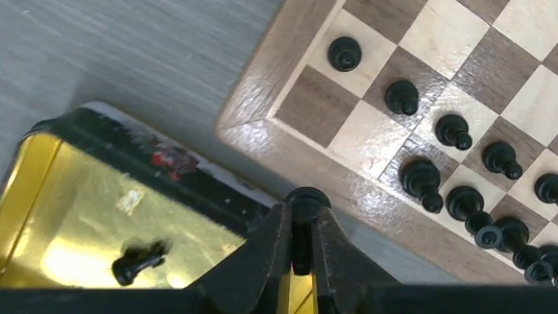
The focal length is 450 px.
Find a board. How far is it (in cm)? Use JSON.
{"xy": [465, 26], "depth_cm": 20.2}
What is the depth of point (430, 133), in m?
0.221
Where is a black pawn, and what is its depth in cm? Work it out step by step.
Position in the image: (419, 174)
Endpoints: (404, 189), (438, 185)
Apparent size = √((438 - 404)² + (189 - 185)²) = 34 px
Real size ≈ 1.7 cm
Distance = focal length × real size / apparent size = 450 × 1.7 / 34 = 22.5 cm
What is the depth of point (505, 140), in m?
0.222
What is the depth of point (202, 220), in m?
0.263
